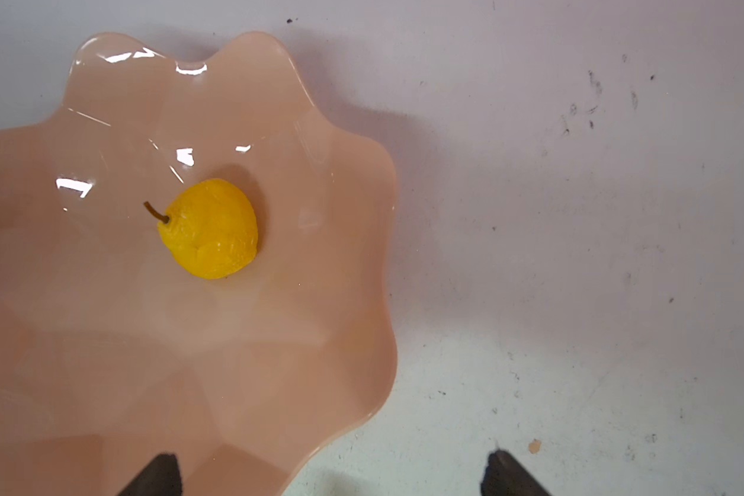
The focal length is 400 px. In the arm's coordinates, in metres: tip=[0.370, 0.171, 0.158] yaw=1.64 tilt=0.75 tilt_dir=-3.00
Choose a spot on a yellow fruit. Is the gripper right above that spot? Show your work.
Yellow fruit: at (211, 229)
Going straight down, the gripper lands at: (343, 426)
Error right in the image ≈ -0.071 m
Error up in the image ≈ 0.092 m
Image right, in the arm's axes = (cos(yaw), sin(yaw)) = (cos(1.64), sin(1.64)) = (-0.069, 0.998)
Image up, in the arm's axes = (-sin(yaw), cos(yaw)) = (-0.998, -0.069)
Move = error right × image right + error up × image up = -0.071 × (-0.069, 0.998) + 0.092 × (-0.998, -0.069) = (-0.087, -0.077) m
Target = tip + move = (0.370, 0.171) + (-0.087, -0.077) = (0.283, 0.094) m
Distance to move = √((-0.087)² + (-0.077)²) = 0.116 m
Lined up (within 0.02 m)? 0.116 ≥ 0.02, so no
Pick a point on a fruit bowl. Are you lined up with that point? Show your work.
Fruit bowl: at (32, 325)
Going straight down, the gripper lands at: (343, 426)
Error right in the image ≈ -0.180 m
Error up in the image ≈ 0.048 m
Image right, in the arm's axes = (cos(yaw), sin(yaw)) = (cos(1.64), sin(1.64)) = (-0.069, 0.998)
Image up, in the arm's axes = (-sin(yaw), cos(yaw)) = (-0.998, -0.069)
Move = error right × image right + error up × image up = -0.180 × (-0.069, 0.998) + 0.048 × (-0.998, -0.069) = (-0.035, -0.183) m
Target = tip + move = (0.370, 0.171) + (-0.035, -0.183) = (0.335, -0.012) m
Distance to move = √((-0.035)² + (-0.183)²) = 0.186 m
Lined up (within 0.02 m)? 0.186 ≥ 0.02, so no
